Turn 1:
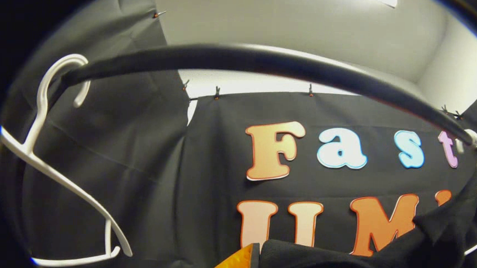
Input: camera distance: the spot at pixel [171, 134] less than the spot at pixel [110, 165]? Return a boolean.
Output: False
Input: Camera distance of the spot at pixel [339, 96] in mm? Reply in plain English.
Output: The spot at pixel [339, 96] appears at a camera distance of 850 mm.
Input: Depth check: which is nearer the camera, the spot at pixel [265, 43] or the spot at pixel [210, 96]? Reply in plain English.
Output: For the spot at pixel [265, 43] versus the spot at pixel [210, 96], closer to the camera is the spot at pixel [210, 96].
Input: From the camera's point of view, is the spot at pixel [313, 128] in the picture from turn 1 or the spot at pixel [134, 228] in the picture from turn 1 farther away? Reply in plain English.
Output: Of the spot at pixel [134, 228] in the picture from turn 1 and the spot at pixel [313, 128] in the picture from turn 1, the one sitting further away is the spot at pixel [313, 128] in the picture from turn 1.
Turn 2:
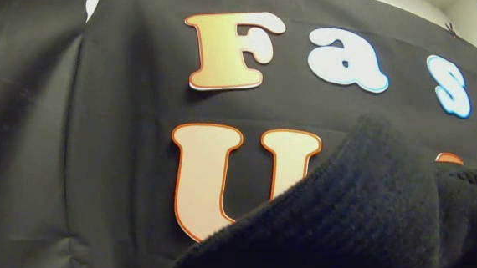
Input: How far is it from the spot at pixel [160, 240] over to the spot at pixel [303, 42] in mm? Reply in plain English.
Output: The spot at pixel [303, 42] lies at a distance from the spot at pixel [160, 240] of about 702 mm.
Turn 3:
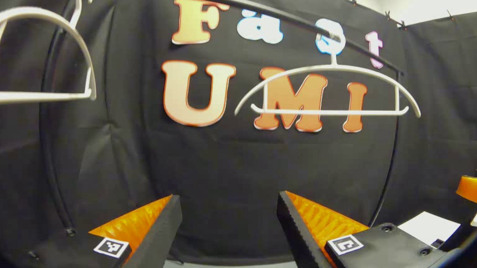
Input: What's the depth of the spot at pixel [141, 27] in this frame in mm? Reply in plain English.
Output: Seen from the camera, the spot at pixel [141, 27] lies at a depth of 749 mm.
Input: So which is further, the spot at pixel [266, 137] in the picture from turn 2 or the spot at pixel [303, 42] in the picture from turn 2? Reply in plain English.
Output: Of the two, the spot at pixel [266, 137] in the picture from turn 2 and the spot at pixel [303, 42] in the picture from turn 2, the farther is the spot at pixel [303, 42] in the picture from turn 2.
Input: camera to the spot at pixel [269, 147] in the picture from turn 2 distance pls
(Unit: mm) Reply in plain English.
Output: The spot at pixel [269, 147] in the picture from turn 2 has a depth from the camera of 597 mm.
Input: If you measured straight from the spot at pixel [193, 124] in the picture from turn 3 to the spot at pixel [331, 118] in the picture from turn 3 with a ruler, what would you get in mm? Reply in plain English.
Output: The segment joining the spot at pixel [193, 124] in the picture from turn 3 and the spot at pixel [331, 118] in the picture from turn 3 has a length of 646 mm.
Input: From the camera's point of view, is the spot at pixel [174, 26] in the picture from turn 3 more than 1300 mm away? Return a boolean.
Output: False
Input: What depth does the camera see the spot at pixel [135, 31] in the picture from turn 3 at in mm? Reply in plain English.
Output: The range from the camera to the spot at pixel [135, 31] in the picture from turn 3 is 745 mm.
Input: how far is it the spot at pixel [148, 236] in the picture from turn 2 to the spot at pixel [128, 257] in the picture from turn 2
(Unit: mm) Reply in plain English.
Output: The 3D distance between the spot at pixel [148, 236] in the picture from turn 2 and the spot at pixel [128, 257] in the picture from turn 2 comes to 93 mm.
